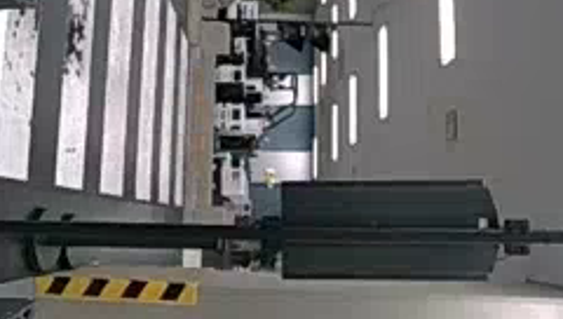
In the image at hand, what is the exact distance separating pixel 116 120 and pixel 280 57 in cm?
530.1

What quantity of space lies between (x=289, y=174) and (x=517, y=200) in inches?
214.68

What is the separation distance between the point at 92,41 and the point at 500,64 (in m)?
2.756

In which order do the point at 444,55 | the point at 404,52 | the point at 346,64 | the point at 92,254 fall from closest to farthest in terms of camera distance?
the point at 92,254 < the point at 444,55 < the point at 404,52 < the point at 346,64

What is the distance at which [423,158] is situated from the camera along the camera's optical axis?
5362mm

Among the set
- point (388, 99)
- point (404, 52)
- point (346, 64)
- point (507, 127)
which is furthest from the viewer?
point (346, 64)

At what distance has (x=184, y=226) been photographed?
1.696m

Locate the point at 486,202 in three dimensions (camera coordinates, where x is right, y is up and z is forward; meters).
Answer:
(0.681, -0.145, 1.805)

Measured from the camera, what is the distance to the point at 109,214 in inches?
138.83

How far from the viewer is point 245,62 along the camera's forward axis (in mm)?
8466

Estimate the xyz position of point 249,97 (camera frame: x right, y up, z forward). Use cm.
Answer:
(-55.6, 104.9, 856.6)

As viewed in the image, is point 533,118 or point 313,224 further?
point 533,118

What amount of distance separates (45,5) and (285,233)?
1.718 metres

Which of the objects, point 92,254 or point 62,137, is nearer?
point 62,137

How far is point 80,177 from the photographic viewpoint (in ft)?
9.747

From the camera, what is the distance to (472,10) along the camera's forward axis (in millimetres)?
4174

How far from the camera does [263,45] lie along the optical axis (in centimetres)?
845.4

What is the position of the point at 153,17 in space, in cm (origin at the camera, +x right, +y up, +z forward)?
(-122.2, 135.4, 471.9)

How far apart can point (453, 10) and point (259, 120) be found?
4512mm

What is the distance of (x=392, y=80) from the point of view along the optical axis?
21.748 ft

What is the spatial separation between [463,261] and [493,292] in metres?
0.874

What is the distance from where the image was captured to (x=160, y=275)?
2.578 meters

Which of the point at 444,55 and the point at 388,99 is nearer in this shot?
the point at 444,55
